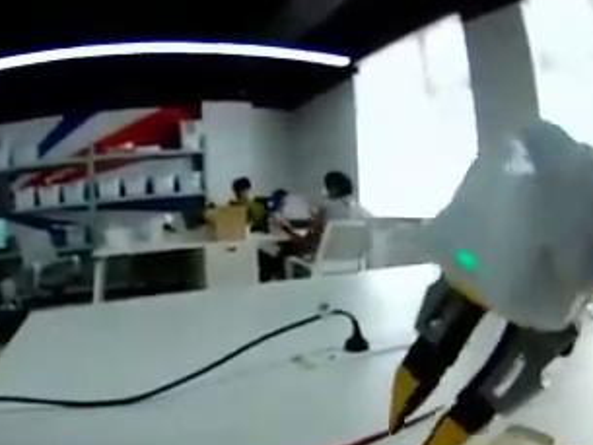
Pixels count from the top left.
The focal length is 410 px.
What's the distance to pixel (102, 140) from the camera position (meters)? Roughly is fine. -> 4.81 meters.
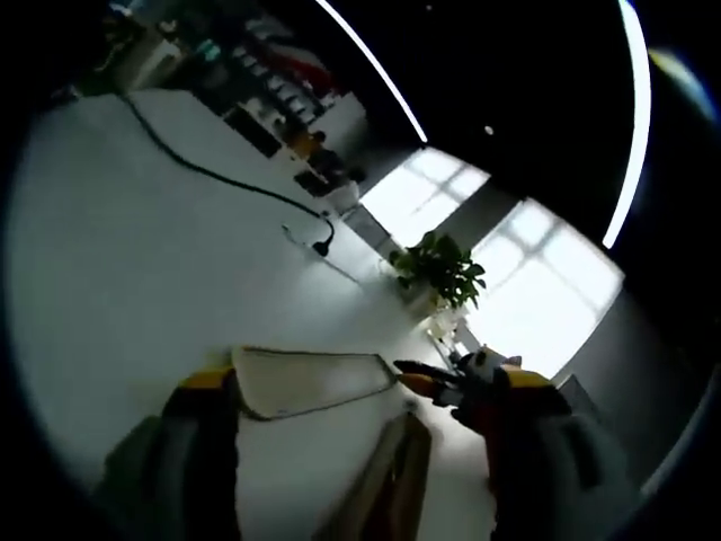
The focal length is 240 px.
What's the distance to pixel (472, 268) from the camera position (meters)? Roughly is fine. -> 0.95 meters.
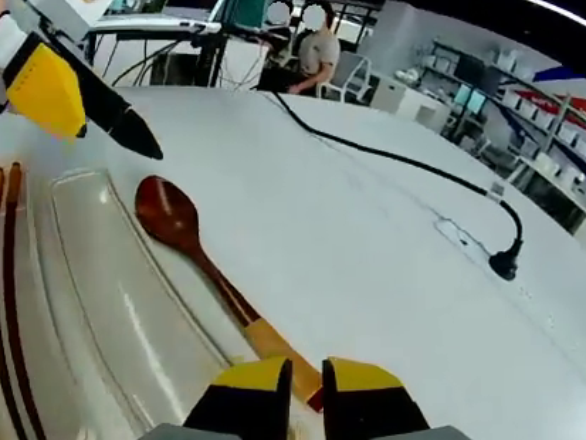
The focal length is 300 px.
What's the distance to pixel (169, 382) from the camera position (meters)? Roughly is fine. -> 0.11 meters.
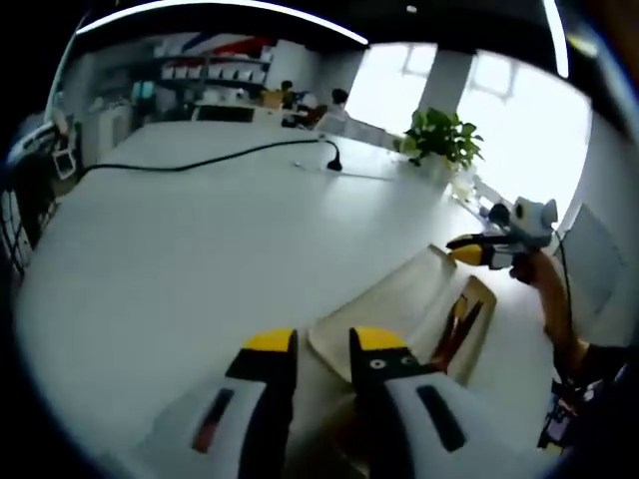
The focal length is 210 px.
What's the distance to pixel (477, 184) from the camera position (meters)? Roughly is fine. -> 1.92 meters.
